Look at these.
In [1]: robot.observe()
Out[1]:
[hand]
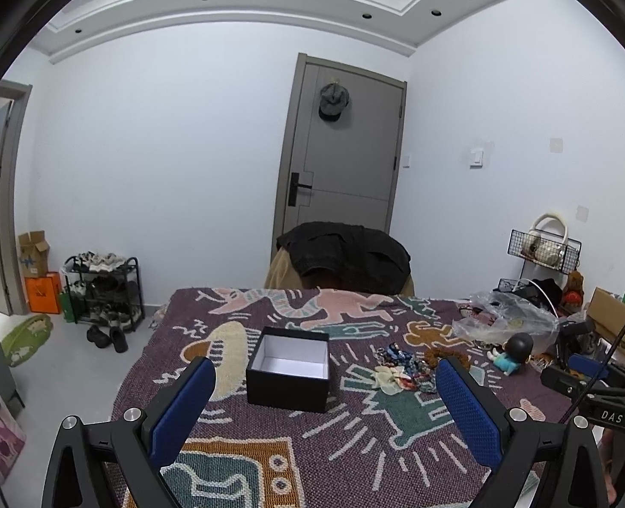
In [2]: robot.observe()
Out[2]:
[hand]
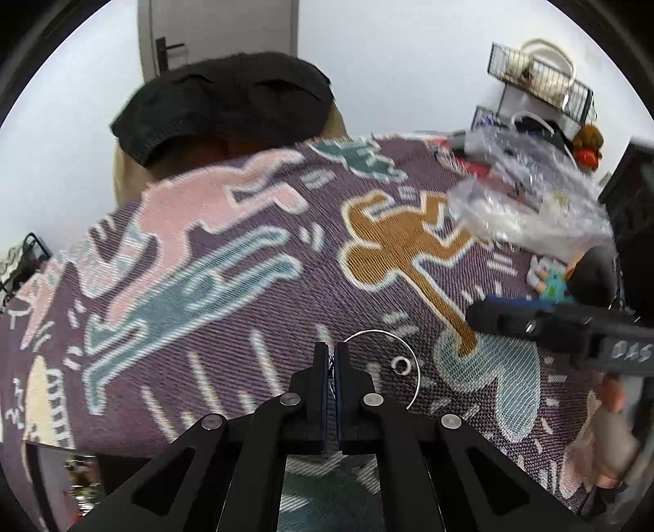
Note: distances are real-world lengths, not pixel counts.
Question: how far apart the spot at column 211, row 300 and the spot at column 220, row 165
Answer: 178 mm

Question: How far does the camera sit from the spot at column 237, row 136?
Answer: 423 mm

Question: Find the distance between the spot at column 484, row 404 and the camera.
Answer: 142 mm

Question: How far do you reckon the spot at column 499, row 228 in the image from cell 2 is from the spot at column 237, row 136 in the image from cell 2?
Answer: 484 mm

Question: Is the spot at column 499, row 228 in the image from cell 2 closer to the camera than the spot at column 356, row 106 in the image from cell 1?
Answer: yes

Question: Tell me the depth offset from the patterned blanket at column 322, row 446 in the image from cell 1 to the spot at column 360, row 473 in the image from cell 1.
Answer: -39 mm

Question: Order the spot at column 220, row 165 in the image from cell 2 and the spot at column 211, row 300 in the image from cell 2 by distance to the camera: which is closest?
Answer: the spot at column 211, row 300 in the image from cell 2

